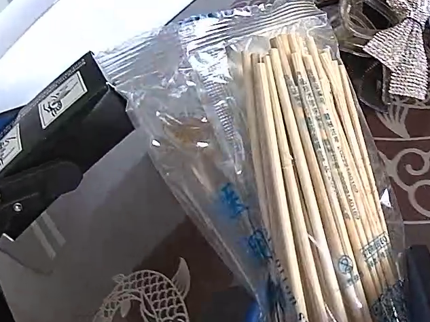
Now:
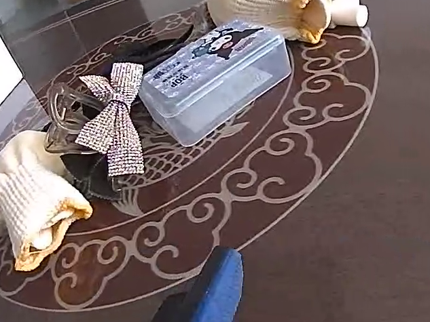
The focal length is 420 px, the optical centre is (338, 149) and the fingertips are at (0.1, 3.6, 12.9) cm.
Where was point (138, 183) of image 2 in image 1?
[410, 104]
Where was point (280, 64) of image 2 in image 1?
out of view
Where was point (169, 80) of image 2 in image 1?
out of view
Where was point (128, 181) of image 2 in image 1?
[401, 99]
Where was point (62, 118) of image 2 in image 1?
[347, 15]
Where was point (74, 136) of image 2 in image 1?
[359, 40]
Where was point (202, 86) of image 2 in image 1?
out of view
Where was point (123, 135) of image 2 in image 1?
[414, 57]
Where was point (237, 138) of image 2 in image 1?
out of view
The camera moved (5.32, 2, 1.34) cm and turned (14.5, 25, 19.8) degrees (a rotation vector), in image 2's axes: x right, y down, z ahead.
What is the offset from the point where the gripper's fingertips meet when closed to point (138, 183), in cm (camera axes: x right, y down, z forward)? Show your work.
Match in image 1: (410, 104)
Lens distortion: too large to triangulate
Depth ≈ 22.8 cm
Right of the camera ≈ -11.8 cm
Down from the camera ≈ 2.0 cm
Offset = (right, down, depth) − fingertips = (-11.8, 2.0, 22.8) − (0.1, 3.6, 12.9) = (-11.9, -1.6, 9.9) cm
Would closing now pinch that exact spot? no
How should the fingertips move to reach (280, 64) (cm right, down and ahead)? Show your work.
Match in image 1: out of view, so can't triangulate
Depth ≈ 26.8 cm
Right of the camera ≈ -3.8 cm
Down from the camera ≈ -5.6 cm
Offset = (right, down, depth) − fingertips = (-3.8, -5.6, 26.8) − (0.1, 3.6, 12.9) = (-3.9, -9.2, 13.9) cm
Would closing now pinch that exact spot? no
